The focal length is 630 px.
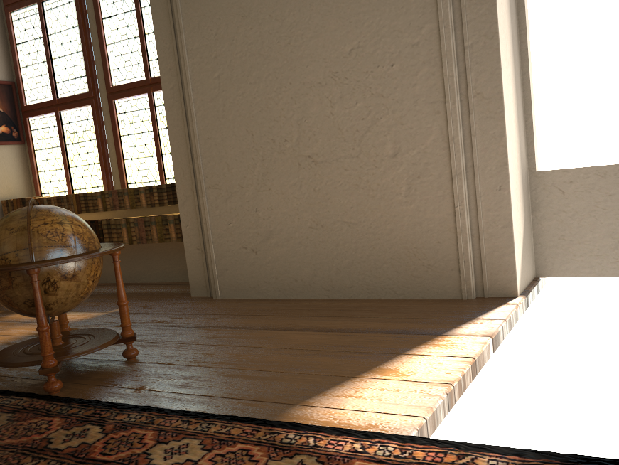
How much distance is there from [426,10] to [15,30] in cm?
720

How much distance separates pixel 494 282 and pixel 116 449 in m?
3.91

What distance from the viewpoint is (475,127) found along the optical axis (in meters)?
5.94

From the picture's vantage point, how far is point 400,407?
365 cm

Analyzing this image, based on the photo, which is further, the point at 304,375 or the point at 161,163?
the point at 161,163

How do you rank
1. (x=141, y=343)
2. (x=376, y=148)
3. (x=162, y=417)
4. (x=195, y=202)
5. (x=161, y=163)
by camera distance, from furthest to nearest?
(x=161, y=163), (x=195, y=202), (x=376, y=148), (x=141, y=343), (x=162, y=417)

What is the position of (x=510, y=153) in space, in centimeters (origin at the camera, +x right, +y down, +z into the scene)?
(190, -74, 593)

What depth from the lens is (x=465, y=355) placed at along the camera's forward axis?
444 centimetres

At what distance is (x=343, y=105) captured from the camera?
648 centimetres

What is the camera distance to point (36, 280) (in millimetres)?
4617

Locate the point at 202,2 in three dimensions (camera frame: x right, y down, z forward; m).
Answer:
(-1.19, -2.57, 7.14)

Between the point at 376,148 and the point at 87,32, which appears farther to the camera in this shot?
the point at 87,32

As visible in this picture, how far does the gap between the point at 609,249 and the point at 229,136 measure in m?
4.26

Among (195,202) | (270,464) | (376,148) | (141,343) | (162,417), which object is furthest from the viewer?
(195,202)

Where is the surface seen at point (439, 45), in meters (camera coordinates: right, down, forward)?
(1.22, -1.75, 5.90)

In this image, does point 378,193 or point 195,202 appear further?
point 195,202

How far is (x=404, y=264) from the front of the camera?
6.39 meters

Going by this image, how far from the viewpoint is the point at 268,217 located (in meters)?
7.12

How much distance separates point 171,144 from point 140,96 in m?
1.72

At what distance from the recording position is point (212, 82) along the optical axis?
7234 mm

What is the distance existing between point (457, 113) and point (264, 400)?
132 inches

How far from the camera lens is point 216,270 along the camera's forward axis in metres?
7.60

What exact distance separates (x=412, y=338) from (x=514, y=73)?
2967 mm
